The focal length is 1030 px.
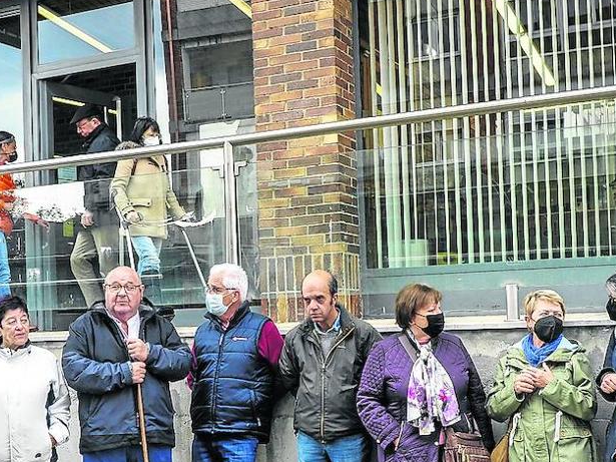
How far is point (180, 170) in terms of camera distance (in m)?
6.99

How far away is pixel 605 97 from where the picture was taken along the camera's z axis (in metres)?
6.13

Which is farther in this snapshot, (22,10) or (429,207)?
(22,10)

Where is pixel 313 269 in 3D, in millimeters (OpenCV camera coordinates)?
(29, 244, 6623)

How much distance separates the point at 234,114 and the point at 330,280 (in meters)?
3.64

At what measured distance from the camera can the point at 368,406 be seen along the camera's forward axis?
577cm

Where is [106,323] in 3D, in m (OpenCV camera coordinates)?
(-1.21, 0.56, 6.13)

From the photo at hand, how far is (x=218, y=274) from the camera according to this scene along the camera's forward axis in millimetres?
6316

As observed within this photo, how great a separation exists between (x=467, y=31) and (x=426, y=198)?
2706 millimetres

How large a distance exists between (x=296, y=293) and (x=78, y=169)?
1950 millimetres

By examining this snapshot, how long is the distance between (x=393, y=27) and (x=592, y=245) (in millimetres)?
3474

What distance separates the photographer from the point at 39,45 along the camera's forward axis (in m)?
10.4

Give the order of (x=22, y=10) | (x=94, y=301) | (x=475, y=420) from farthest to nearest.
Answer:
(x=22, y=10), (x=94, y=301), (x=475, y=420)

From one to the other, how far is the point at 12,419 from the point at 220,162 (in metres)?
2.25

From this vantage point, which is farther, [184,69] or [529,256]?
[184,69]

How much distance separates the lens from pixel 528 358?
18.6ft

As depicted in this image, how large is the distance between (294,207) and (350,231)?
41 cm

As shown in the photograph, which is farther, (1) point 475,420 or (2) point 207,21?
(2) point 207,21

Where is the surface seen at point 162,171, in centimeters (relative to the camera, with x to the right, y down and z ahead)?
(-100, -41, 705)

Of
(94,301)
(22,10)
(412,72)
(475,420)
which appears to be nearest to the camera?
(475,420)

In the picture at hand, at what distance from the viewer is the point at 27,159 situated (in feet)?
34.0

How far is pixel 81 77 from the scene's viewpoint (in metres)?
10.2

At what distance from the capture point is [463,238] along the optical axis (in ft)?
20.9
